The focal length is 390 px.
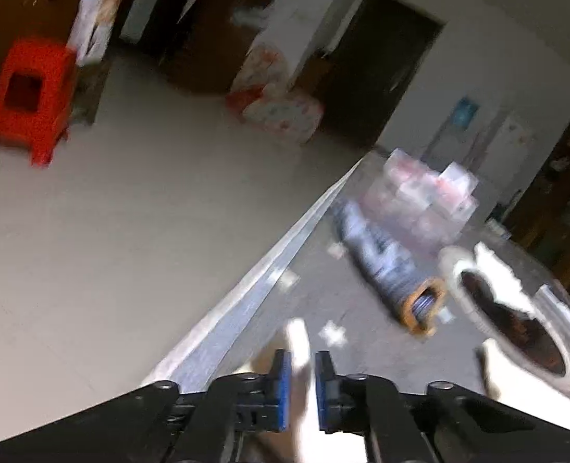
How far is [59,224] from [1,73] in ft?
2.494

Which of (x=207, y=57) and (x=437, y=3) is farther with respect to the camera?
(x=437, y=3)

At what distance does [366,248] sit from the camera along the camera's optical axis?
0.405 m

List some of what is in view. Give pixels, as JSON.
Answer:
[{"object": "sleeve cloth", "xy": [300, 368]}]

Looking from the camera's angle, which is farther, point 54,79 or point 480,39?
point 480,39

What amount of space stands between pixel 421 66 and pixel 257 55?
2.028m

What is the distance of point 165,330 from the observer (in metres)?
1.099

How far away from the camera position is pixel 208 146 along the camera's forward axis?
100.81 inches

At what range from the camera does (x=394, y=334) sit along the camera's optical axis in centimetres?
32.7

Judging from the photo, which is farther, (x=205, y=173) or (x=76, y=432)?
(x=205, y=173)

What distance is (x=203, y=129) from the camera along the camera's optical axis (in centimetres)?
280.8

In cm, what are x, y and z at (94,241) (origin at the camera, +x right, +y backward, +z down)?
(-69.2, -128.4, 2.4)

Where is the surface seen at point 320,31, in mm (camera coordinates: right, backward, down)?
(368, -3934, -2258)

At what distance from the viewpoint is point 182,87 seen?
3524 millimetres

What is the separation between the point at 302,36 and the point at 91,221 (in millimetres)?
3364

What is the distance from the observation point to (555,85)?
384.5cm

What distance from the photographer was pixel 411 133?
465.9 centimetres

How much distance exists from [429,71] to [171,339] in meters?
4.524
